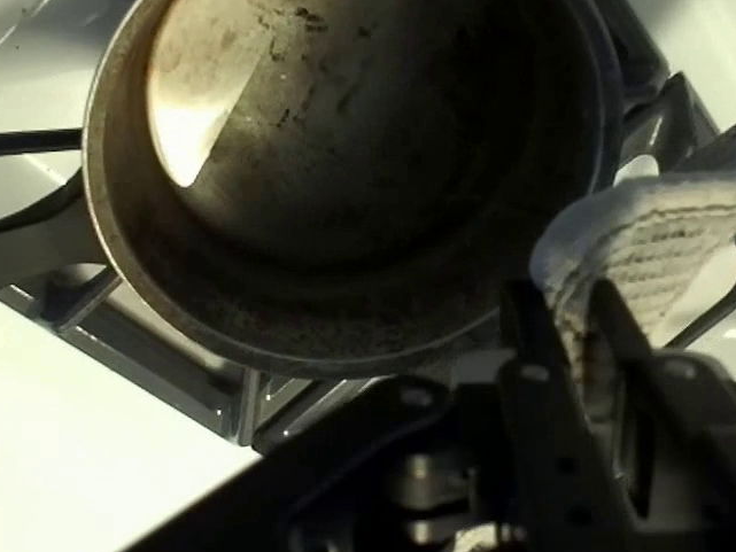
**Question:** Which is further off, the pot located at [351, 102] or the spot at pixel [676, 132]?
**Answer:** The spot at pixel [676, 132].

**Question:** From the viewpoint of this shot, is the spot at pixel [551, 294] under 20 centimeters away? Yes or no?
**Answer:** Yes.

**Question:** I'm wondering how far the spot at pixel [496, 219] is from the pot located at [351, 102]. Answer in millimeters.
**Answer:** ~73 millimeters.

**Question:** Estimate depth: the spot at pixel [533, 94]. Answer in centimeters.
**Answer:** ~30.4 centimeters.

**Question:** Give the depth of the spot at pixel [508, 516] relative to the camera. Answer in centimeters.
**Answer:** ~11.7 centimeters.

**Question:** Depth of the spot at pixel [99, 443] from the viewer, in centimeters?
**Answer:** ~40.5 centimeters.

